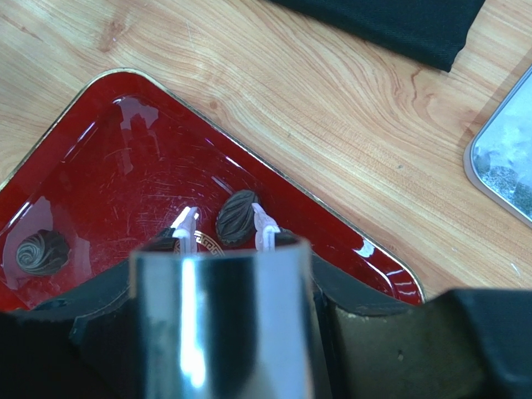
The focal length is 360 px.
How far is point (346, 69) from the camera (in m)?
0.230
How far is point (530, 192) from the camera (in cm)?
20.6
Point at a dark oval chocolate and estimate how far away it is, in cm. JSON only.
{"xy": [235, 230], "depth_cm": 20.5}
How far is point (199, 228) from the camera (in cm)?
22.0
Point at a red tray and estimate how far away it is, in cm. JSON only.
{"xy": [132, 159], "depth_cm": 23.1}
